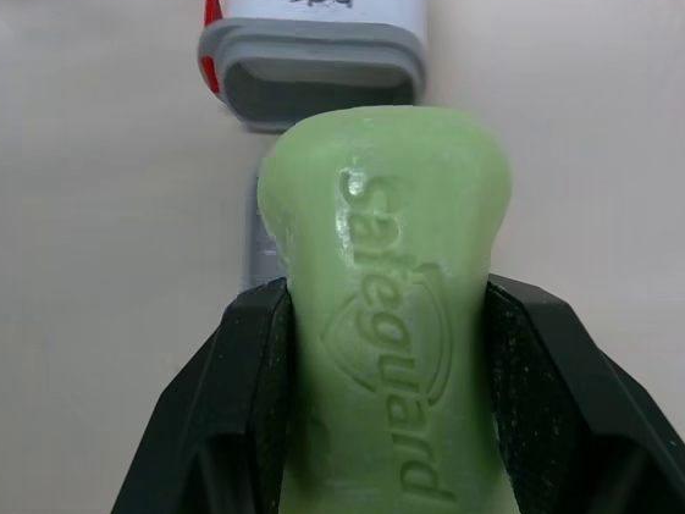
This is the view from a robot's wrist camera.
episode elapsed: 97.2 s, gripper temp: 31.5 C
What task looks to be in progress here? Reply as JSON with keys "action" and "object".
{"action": "holding or moving", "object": "green soap bar"}
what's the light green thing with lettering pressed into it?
It's a bar of Safeguard soap.
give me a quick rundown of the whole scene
A green Safeguard soap bar sits between two black gripper fingers over a plain pale surface. Beyond it is a white and grey object with red accents and a hollow opening facing the camera. A greyish piece is partly hidden behind the soap.
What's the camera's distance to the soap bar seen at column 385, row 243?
From where the picture was taken, the soap bar seen at column 385, row 243 is about 81 mm away.
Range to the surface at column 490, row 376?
Relative to the camera, the surface at column 490, row 376 sits at a depth of 84 mm.
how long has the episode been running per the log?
97.2 s
